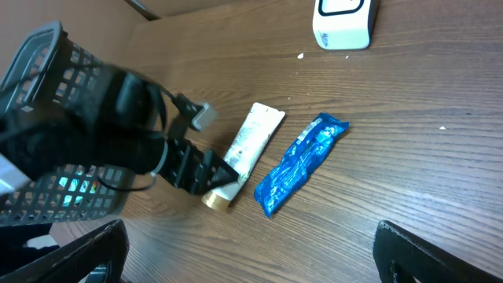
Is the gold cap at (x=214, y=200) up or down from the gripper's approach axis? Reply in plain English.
To aim directly at the gold cap at (x=214, y=200), the end effector must shift, in its own frame, down.
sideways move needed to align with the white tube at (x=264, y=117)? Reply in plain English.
Measured sideways from the fingers, the position of the white tube at (x=264, y=117) is 2.6 centimeters right.
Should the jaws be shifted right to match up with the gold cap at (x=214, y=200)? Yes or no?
No.
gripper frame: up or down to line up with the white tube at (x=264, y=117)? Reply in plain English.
In the gripper's own frame, the vertical direction toward the white tube at (x=264, y=117) is down.
